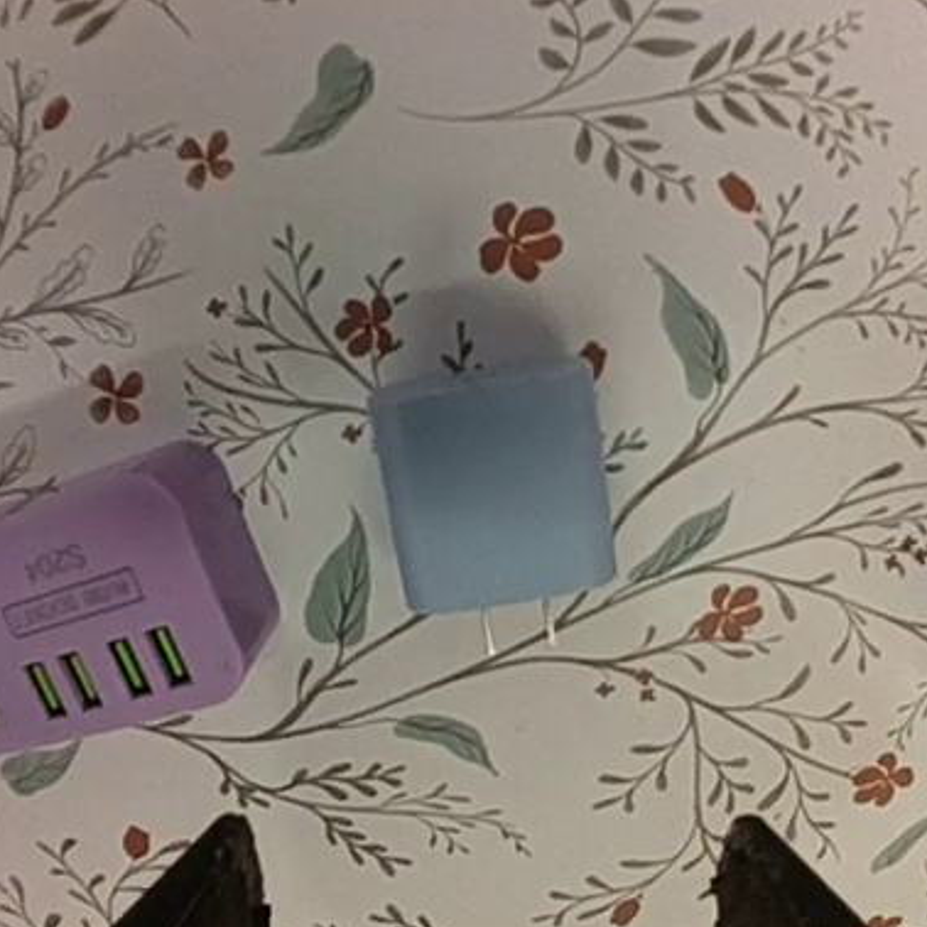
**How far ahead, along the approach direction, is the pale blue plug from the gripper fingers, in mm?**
71

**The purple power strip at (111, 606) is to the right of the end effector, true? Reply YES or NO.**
NO.

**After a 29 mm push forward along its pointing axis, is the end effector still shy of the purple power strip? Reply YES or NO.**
YES.

